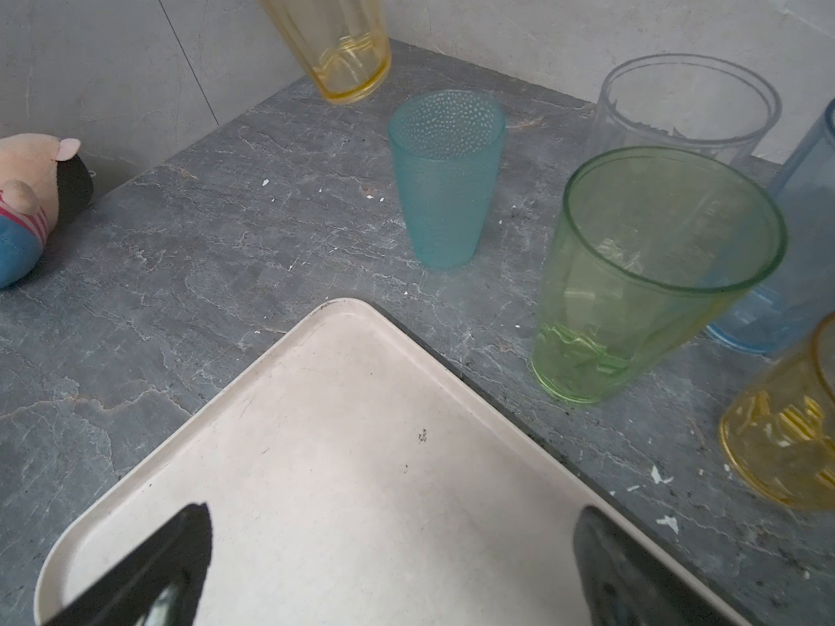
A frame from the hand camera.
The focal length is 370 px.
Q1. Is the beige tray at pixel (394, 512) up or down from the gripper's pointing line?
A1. Down

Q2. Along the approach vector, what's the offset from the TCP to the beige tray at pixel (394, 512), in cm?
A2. About 9.2 cm

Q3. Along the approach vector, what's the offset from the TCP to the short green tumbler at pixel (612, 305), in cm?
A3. About 8.0 cm

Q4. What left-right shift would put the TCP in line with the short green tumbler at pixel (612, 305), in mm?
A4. Right by 91 mm

